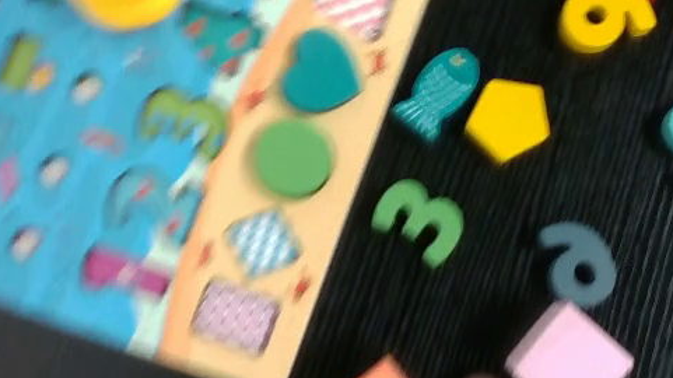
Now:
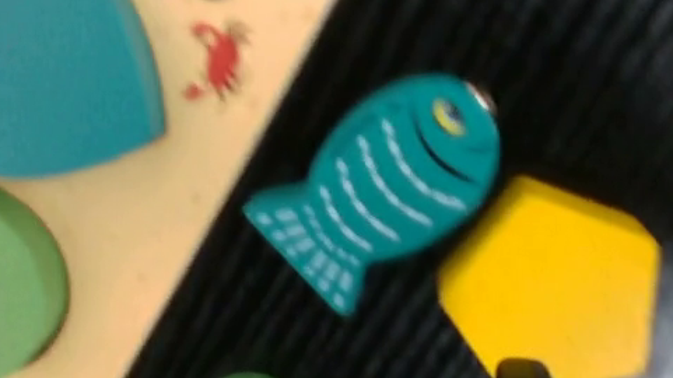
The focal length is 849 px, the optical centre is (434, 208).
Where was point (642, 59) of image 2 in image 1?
[520, 38]
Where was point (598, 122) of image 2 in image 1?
[511, 63]
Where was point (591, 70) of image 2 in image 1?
[504, 45]
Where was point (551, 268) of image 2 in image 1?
[504, 107]
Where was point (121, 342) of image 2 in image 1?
[354, 174]
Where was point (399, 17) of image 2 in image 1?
[434, 40]
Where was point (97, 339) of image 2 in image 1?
[345, 173]
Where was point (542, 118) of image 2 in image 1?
[491, 65]
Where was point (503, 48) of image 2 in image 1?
[471, 44]
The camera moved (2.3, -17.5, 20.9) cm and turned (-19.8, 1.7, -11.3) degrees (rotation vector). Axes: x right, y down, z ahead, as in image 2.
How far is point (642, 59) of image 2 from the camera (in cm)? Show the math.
Same point in image 1: (520, 38)
Lens distortion: small
Without the rotation = (520, 38) rotated by (19.8, -1.7, 11.3) degrees = (572, -279)
Disparity in y = -279 - 59 = -338 px
Pixels from centre = -279 - 208 = -487 px
Depth = (focal length * move down - pixels from centre * move ahead) / disparity = (849 * (-17.5) - (-487) * 20.9) / (-338) = (-14857.5 - (-10178.3)) / (-338) = -4679.2 / (-338) = 13.8 cm
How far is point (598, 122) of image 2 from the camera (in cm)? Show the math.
Same point in image 1: (511, 63)
Lens distortion: small
Without the rotation = (511, 63) rotated by (19.8, -1.7, 11.3) degrees = (556, -250)
Disparity in y = -250 - 122 = -372 px
Pixels from centre = -250 - 208 = -458 px
Depth = (focal length * move down - pixels from centre * move ahead) / disparity = (849 * (-17.5) - (-458) * 20.9) / (-372) = (-14857.5 - (-9572.2)) / (-372) = -5285.3 / (-372) = 14.2 cm
